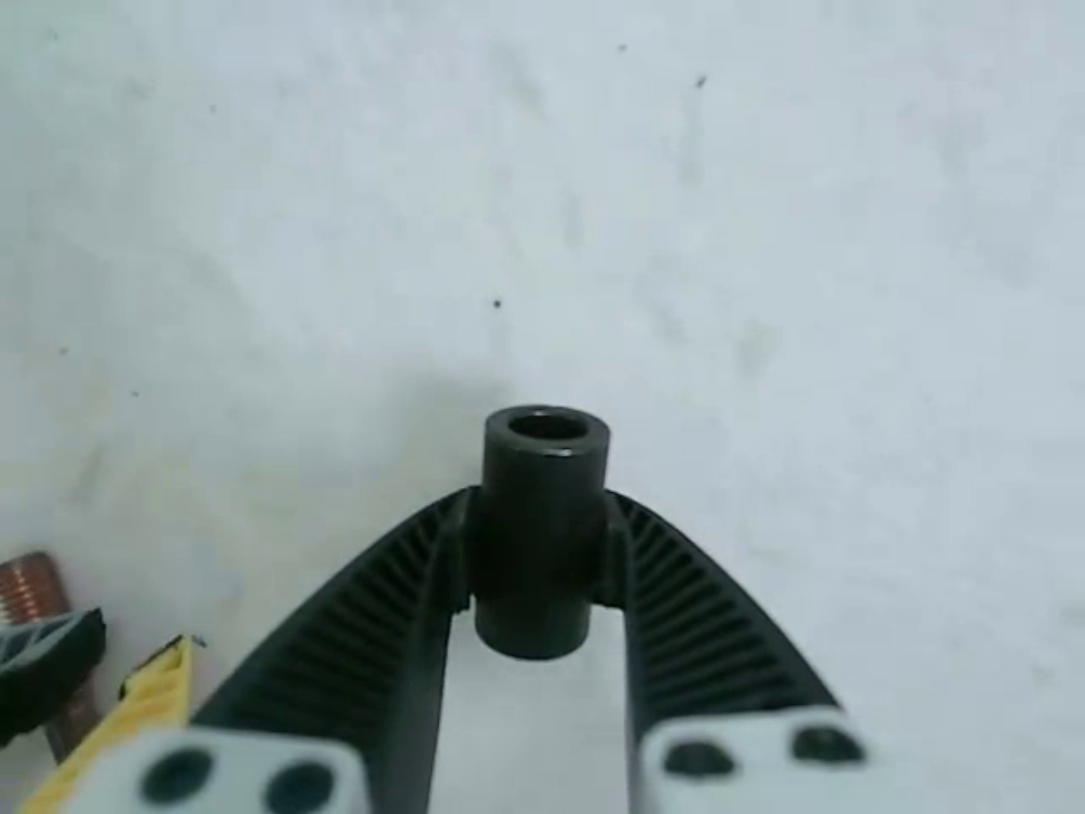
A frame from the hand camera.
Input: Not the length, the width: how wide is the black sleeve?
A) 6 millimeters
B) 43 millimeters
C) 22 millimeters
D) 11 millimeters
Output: C
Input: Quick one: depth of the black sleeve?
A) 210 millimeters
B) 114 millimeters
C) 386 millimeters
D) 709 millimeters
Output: B
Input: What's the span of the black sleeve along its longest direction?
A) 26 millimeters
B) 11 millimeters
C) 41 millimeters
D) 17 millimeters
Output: C
